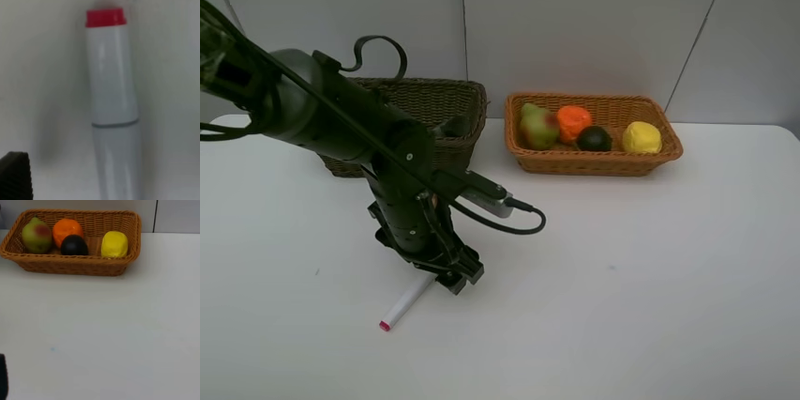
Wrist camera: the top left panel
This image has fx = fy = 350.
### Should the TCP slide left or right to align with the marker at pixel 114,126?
left

